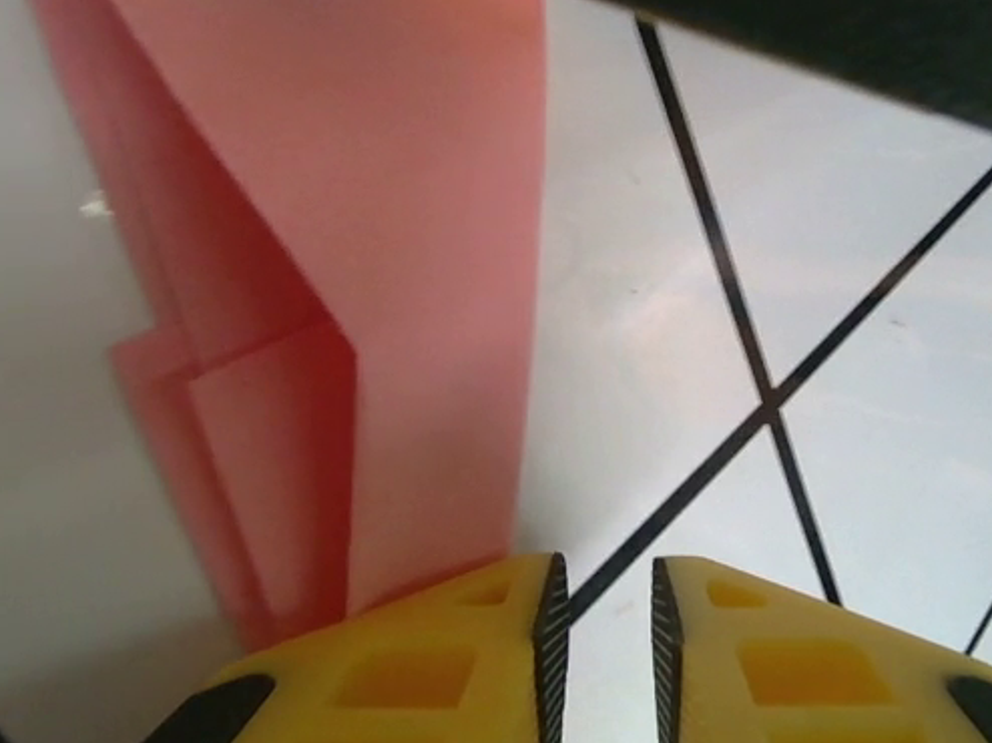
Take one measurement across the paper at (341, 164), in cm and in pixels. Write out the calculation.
Real size ≈ 4.8 cm
Edges: (121, 227), (543, 107)
Size in the image = √((543 − 121)² + (227 − 107)²) = 439 px
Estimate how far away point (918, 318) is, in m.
0.164
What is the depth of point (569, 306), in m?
0.103
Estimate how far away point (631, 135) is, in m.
0.109
